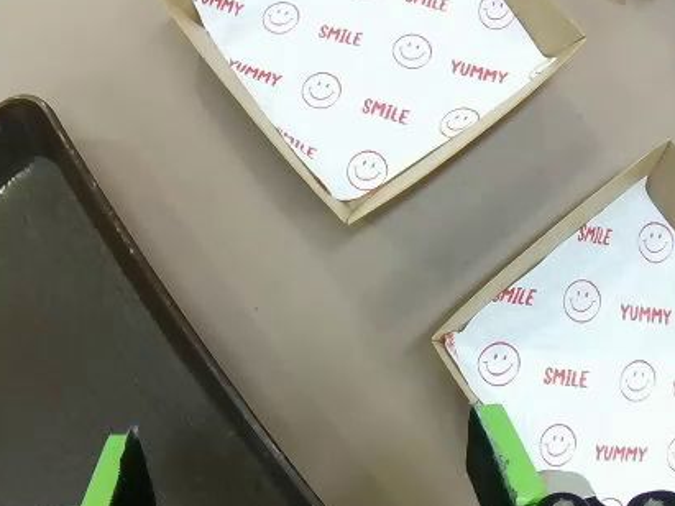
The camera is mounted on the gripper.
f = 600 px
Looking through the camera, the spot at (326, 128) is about 10 in away.
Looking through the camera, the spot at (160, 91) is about 11 in away.
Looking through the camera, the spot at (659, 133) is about 10 in away.
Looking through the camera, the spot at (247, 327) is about 10 in away.
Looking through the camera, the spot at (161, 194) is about 10 in away.
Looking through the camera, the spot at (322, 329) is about 10 in away.
